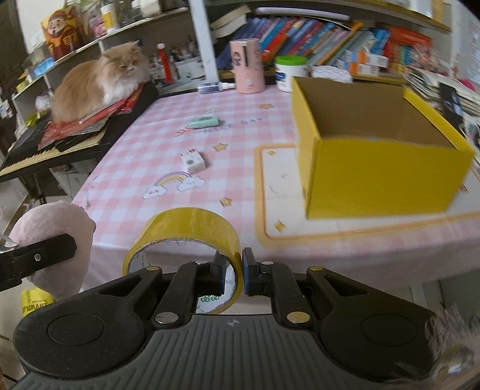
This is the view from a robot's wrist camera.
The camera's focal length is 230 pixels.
Which way does the cat slide in the picture if it's pulled away from the pink cylinder at [247, 67], left or right? Answer: left
In an upside-down mirrored copy of this picture, flipped only top to bottom, which half holds the cat: left or right? Answer: left
